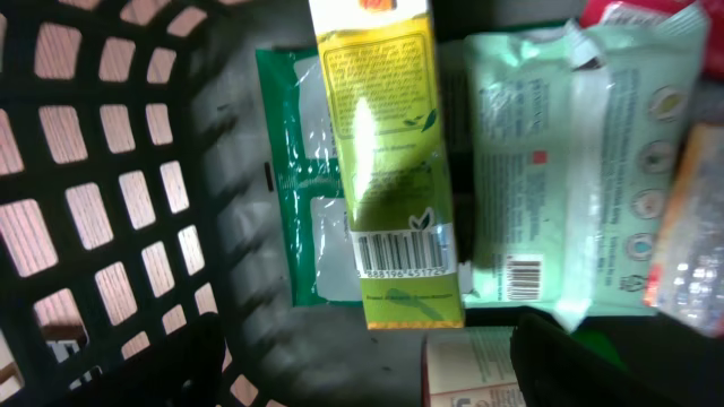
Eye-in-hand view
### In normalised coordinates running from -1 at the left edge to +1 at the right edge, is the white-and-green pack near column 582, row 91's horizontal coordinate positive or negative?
Positive.

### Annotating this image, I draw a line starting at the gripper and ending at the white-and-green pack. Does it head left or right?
Right.

